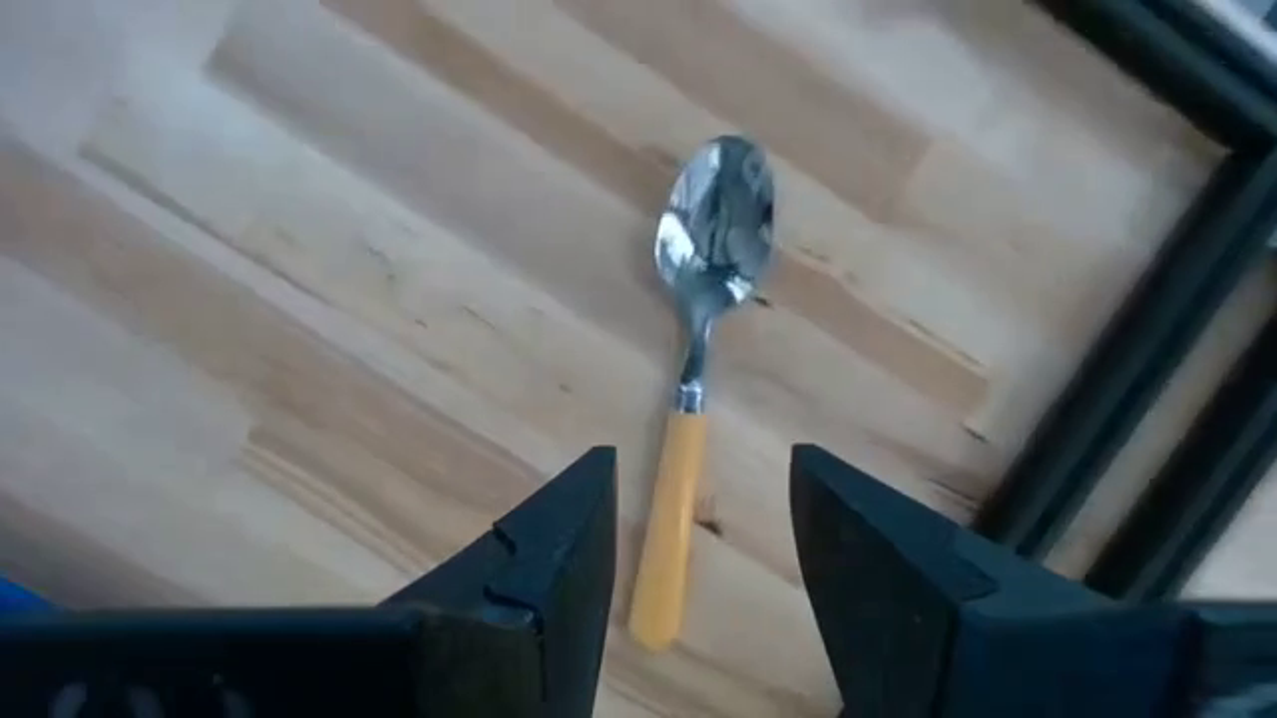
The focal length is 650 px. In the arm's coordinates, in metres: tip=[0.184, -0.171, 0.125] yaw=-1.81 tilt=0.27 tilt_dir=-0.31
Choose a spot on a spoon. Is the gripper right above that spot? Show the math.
Spoon: pixel (689, 469)
Where the gripper would land: (665, 377)
Error right in the picture ≈ 0.010 m
Error up in the picture ≈ -0.035 m
Picture right, in the arm's axes = (cos(yaw), sin(yaw)) = (cos(-1.81), sin(-1.81)) = (-0.237, -0.972)
Picture up, in the arm's axes = (-sin(yaw), cos(yaw)) = (0.972, -0.237)
Move = error right × picture right + error up × picture up = 0.010 × (-0.237, -0.972) + (-0.035) × (0.972, -0.237) = (-0.036, -0.001) m
New position = tip + move = (0.184, -0.171) + (-0.036, -0.001) = (0.148, -0.172) m
Distance to move = √((-0.036)² + (-0.001)²) = 0.036 m
Lined up (within 0.02 m)? 0.036 ≥ 0.02, so no
